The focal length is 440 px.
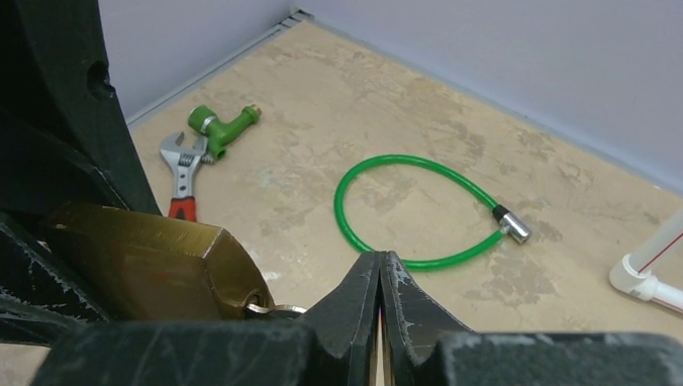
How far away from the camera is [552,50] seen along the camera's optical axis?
0.636m

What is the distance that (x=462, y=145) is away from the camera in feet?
2.200

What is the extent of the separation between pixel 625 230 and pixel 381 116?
1.304ft

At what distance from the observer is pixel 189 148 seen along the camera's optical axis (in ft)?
2.142

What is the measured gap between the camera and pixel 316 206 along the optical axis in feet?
1.955

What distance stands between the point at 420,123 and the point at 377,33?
0.778ft

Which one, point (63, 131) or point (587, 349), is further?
point (63, 131)

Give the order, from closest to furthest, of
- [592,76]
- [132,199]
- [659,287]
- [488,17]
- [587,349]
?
1. [587,349]
2. [132,199]
3. [659,287]
4. [592,76]
5. [488,17]

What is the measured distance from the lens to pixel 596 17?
56.9 cm

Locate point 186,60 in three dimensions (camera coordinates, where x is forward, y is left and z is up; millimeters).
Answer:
(786, 268, 232)

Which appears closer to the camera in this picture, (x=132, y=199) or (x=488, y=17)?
(x=132, y=199)

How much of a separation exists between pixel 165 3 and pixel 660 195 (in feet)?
2.667

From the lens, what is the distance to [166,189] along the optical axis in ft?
2.001

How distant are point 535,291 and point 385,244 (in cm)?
19.5

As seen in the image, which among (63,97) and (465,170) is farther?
(465,170)

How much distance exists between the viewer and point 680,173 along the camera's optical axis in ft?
2.053

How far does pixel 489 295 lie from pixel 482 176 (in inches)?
7.46

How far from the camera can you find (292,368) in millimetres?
33

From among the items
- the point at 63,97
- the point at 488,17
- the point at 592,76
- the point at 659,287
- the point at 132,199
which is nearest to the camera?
the point at 63,97

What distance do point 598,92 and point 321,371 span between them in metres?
0.730

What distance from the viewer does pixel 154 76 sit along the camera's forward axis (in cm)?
75.0

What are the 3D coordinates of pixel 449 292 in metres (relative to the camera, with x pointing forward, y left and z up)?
(0.520, -0.130, -0.120)

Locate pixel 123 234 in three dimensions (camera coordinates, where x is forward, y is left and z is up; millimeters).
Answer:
(101, 48, -9)
